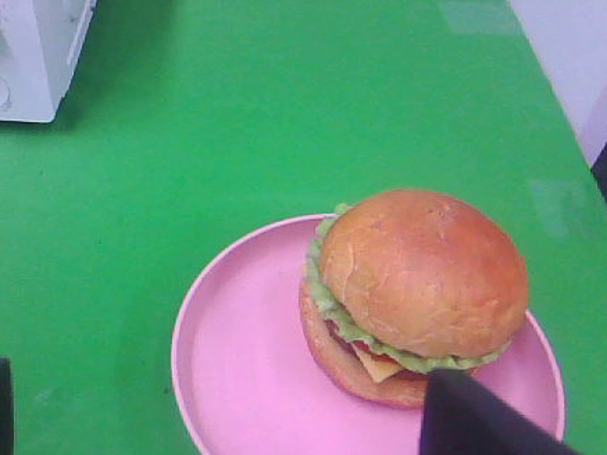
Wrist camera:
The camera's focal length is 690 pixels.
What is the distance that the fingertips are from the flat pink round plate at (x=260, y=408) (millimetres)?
approx. 265 millimetres

